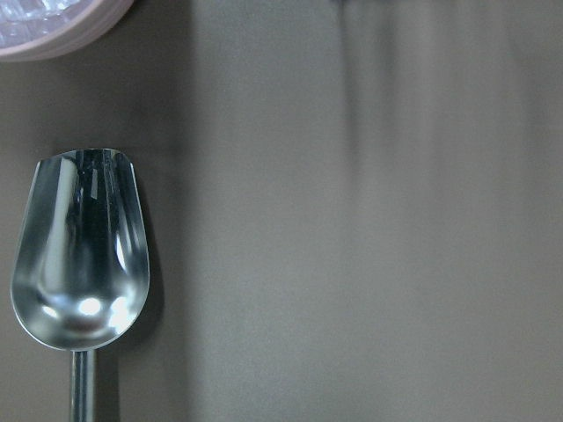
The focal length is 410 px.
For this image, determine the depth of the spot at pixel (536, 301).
34.6 centimetres.
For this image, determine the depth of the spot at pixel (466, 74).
32.8 centimetres.
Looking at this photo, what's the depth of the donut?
Donut not visible.
